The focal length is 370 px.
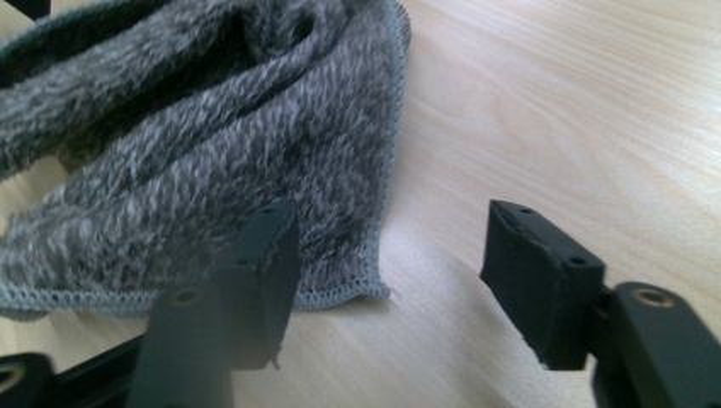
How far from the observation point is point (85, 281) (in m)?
0.09

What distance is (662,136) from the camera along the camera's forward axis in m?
0.15

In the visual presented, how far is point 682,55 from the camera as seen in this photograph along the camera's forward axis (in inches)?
6.66

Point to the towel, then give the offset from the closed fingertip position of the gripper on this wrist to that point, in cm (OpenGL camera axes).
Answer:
[186, 170], offset (-5.8, 1.6, 0.8)

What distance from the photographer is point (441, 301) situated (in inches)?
4.61

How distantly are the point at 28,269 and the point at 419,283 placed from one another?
0.344ft

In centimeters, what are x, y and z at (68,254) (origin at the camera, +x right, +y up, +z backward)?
(-7.2, -1.2, -9.0)

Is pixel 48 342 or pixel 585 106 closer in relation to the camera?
pixel 48 342

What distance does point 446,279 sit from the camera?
121 mm

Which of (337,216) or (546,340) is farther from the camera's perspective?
(337,216)

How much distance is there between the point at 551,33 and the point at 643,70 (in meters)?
0.04

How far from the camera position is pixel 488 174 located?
0.463 feet

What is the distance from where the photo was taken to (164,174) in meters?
0.10

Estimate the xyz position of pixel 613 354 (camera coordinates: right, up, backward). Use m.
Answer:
(0.044, -0.026, -0.063)

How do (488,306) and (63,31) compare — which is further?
(63,31)

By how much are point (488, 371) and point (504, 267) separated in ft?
0.12

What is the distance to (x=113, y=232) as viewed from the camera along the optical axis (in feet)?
0.31
